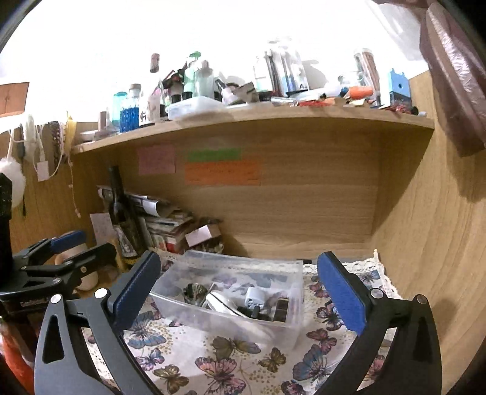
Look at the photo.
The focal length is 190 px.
> To push the orange note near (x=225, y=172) toward the wine bottle near (x=122, y=211), which side of the orange note does my hand go on, right or left, from the camera's view? Format: JSON
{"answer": "right"}
> Asked to hand over the left-hand one of the two as seen in the picture, which would you give, the wine bottle near (x=122, y=211) or the orange note? Format: JSON
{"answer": "the wine bottle"}
